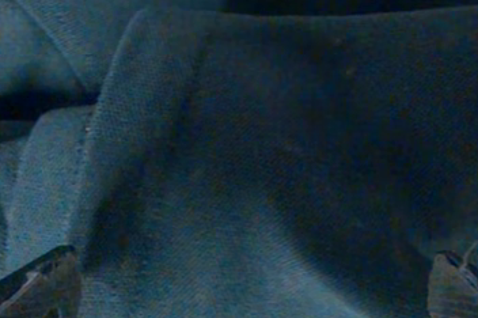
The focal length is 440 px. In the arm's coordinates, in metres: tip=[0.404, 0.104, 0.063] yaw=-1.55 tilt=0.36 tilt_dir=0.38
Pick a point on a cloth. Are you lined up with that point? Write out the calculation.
Cloth: at (230, 89)
Going straight down, the gripper lands at: (259, 267)
Gap right in the picture ≈ -0.010 m
Gap up in the picture ≈ 0.041 m
Picture right, in the arm's axes = (cos(yaw), sin(yaw)) = (cos(-1.55), sin(-1.55)) = (0.021, -1.000)
Picture up, in the arm's axes = (-sin(yaw), cos(yaw)) = (1.000, 0.021)
Move = gap right × picture right + gap up × picture up = -0.010 × (0.021, -1.000) + 0.041 × (1.000, 0.021) = (0.041, 0.011) m
Goal = tip + move = (0.404, 0.104) + (0.041, 0.011) = (0.445, 0.115) m
Distance to move = √(0.041² + 0.011²) = 0.042 m
Lined up (within 0.02 m)? 0.042 ≥ 0.02, so no
